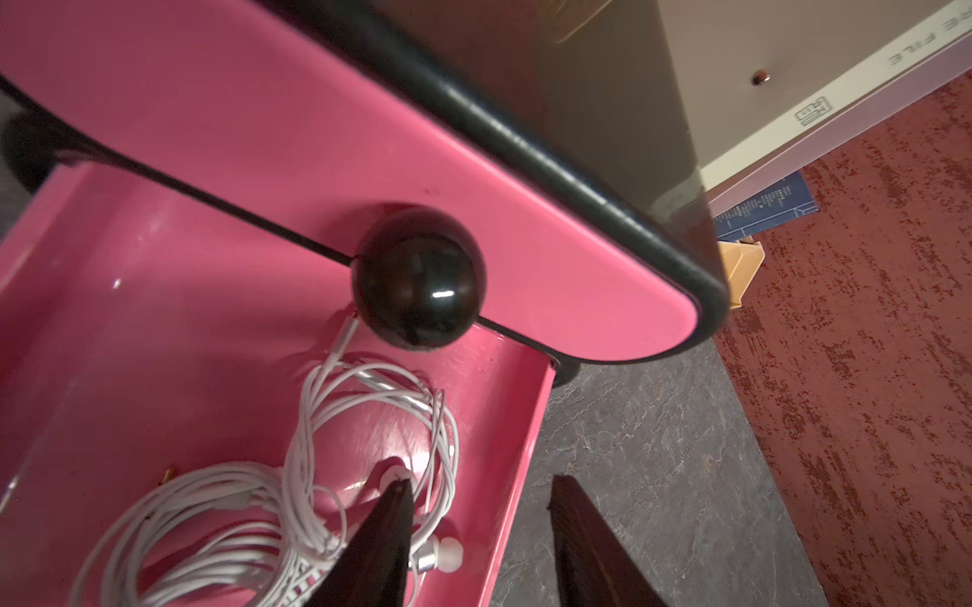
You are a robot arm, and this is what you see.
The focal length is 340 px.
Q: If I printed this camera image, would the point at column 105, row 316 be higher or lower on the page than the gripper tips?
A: higher
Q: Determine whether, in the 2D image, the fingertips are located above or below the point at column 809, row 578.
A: above
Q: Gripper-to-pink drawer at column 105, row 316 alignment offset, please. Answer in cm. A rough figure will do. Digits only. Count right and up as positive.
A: [-12, +4]
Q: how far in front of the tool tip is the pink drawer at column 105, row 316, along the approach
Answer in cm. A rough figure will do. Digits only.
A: 3
